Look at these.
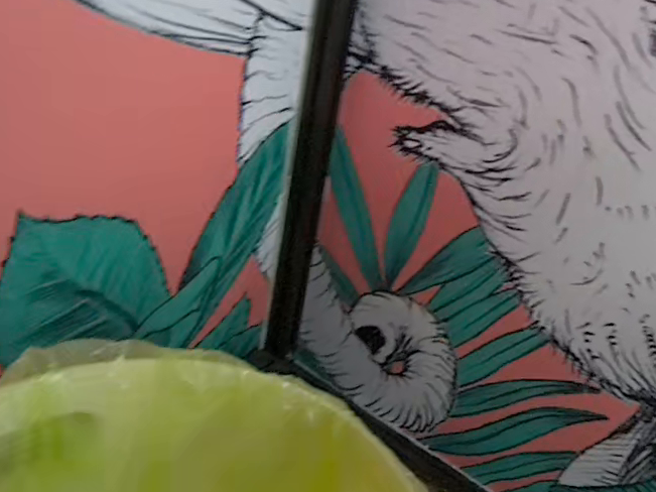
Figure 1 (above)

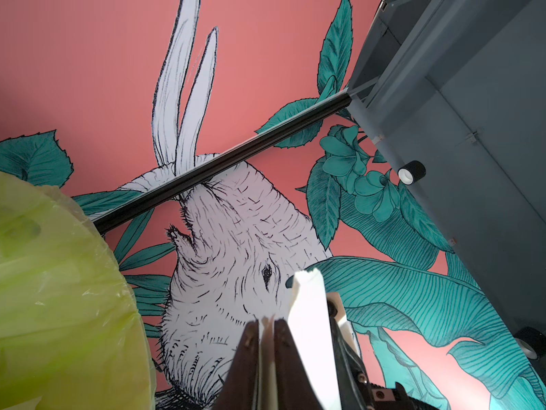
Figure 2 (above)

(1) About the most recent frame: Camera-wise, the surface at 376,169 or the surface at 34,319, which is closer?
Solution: The surface at 34,319
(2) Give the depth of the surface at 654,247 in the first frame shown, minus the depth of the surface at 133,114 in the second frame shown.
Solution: 16.6 centimetres
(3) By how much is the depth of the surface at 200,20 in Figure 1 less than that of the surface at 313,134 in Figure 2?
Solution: 14.5 centimetres
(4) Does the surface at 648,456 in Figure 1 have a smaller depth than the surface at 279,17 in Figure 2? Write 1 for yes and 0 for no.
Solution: 0
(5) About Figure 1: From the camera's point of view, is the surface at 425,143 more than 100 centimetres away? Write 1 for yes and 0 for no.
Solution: 0
